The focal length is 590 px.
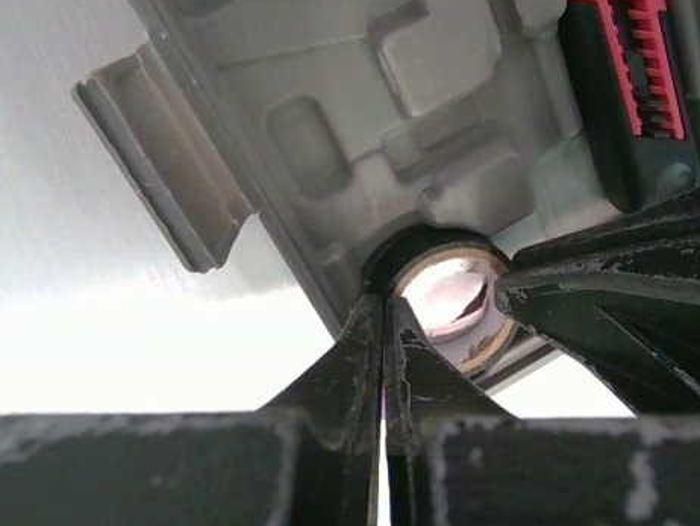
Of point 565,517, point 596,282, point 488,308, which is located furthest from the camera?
point 488,308

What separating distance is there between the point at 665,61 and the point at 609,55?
1.6 centimetres

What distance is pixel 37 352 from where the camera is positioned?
0.157 meters

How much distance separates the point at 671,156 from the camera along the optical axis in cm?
15.1

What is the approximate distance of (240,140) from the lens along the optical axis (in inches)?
5.17

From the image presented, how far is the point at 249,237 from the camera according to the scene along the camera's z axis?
15.6 cm

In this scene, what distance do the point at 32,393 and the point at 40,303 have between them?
0.087ft

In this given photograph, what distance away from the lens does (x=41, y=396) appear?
0.162m

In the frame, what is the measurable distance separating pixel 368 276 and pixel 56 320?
0.080m

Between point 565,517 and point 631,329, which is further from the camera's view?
point 631,329

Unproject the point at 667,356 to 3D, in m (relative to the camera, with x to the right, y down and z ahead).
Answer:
(0.064, 0.019, 0.115)

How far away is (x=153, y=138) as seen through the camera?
108 millimetres

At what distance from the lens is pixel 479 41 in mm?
130

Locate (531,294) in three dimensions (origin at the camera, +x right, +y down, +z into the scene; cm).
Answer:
(4.2, 0.7, 13.5)

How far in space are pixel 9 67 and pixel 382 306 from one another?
0.096 metres

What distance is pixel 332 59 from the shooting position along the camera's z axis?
0.436 ft

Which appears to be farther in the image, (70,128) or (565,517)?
(70,128)

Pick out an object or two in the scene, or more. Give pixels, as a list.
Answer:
- small dark ring (452,297)
